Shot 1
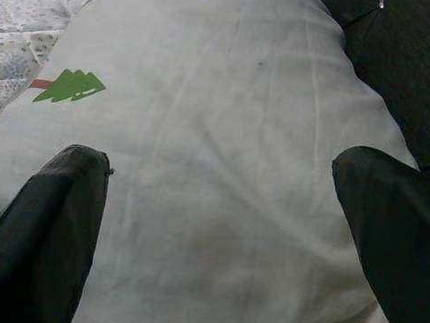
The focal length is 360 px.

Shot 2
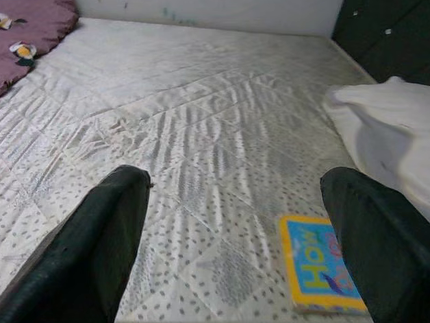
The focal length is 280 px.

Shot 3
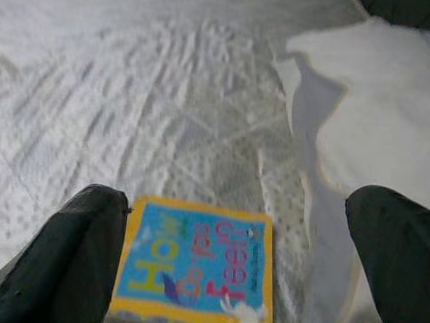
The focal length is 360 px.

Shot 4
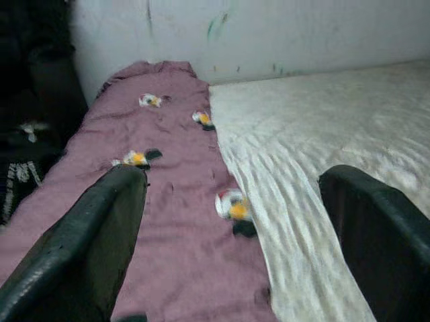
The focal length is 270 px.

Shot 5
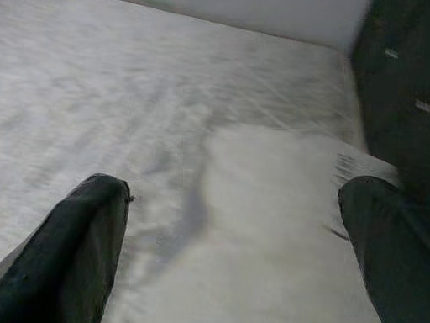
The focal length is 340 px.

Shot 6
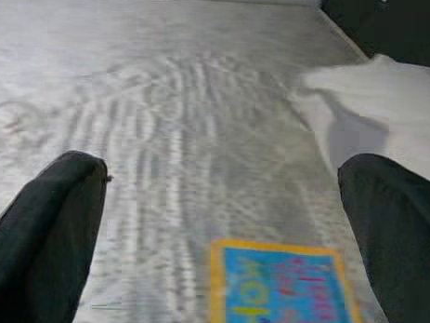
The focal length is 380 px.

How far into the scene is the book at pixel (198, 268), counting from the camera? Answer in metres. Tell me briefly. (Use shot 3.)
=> The camera is 0.426 m from the book at pixel (198, 268).
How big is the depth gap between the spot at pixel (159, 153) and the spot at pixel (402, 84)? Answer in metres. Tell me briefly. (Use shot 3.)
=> 0.118 m farther.
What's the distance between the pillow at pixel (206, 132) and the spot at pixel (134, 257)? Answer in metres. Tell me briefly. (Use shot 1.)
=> That's roughly 0.084 m.
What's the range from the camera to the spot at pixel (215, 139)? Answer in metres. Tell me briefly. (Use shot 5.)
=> Somewhere near 0.549 m.
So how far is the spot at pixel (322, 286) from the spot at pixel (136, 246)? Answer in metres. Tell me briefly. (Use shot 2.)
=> About 0.435 m.
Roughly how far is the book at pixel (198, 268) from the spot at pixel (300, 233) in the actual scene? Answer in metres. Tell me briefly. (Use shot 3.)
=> About 0.155 m, straight-line.
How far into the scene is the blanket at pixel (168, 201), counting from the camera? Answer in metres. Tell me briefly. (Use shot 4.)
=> Roughly 0.579 m from the viewpoint.
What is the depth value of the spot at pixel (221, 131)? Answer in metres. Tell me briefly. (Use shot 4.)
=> It's roughly 0.906 m from the lens.
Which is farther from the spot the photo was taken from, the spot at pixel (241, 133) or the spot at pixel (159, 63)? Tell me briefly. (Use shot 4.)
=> My answer is the spot at pixel (159, 63).
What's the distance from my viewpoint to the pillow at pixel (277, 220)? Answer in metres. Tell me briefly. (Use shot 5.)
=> Depth: 0.356 m.
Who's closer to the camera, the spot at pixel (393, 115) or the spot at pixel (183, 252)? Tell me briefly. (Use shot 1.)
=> The spot at pixel (183, 252) is closest.
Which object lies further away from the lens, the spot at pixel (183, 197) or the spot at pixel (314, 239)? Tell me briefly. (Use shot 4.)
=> The spot at pixel (183, 197) sits farther back.
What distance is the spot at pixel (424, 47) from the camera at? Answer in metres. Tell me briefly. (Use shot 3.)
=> Around 0.532 m.
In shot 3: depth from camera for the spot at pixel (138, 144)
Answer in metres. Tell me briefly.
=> Close to 0.589 m.
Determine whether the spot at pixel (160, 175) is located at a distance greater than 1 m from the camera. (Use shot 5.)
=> no
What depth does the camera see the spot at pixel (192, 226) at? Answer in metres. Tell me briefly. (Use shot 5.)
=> It's 0.387 m away.
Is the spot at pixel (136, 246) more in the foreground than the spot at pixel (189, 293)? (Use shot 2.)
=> yes
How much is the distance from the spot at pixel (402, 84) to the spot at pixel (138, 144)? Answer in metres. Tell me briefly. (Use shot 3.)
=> Approximately 0.394 m.
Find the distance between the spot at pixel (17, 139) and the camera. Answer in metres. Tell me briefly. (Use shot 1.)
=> Around 0.223 m.
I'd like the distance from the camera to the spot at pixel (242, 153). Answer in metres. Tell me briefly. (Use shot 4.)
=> It's about 0.765 m away.
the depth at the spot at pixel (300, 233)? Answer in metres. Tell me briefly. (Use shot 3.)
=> 0.490 m, roughly.
